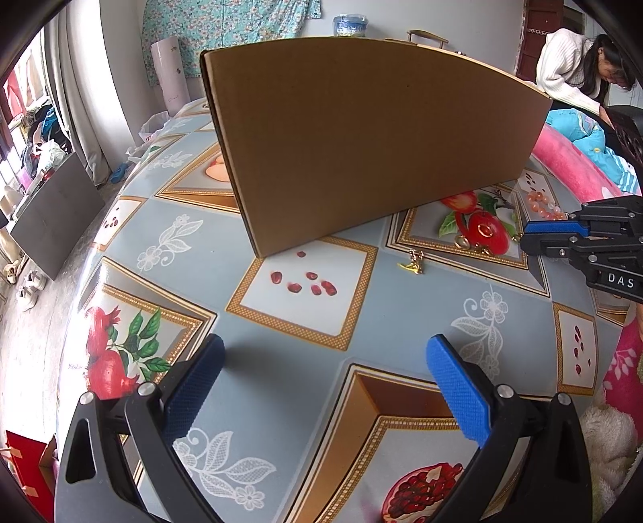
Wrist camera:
> Distance of the spot at (361, 141) from camera < 60 millimeters? True or false?
false
> What's farther from the viewpoint: the spot at (326, 272) or the spot at (479, 369)?
The spot at (326, 272), by depth.
> What depth does the camera see the spot at (120, 339) at in millimetres?
The camera is 112 millimeters from the spot at (120, 339).
